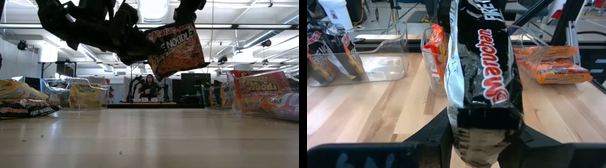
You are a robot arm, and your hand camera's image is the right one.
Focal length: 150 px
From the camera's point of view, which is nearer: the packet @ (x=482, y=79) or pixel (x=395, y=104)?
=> The packet @ (x=482, y=79).
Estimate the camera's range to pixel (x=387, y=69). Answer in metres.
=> Close to 0.358 m.
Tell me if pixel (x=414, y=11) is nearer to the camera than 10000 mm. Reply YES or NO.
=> YES
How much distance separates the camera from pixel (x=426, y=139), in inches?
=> It's roughly 2.4 in from the lens.
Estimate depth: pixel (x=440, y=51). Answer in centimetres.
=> It's about 29.0 cm away.
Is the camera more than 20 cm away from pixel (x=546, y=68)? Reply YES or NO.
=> YES
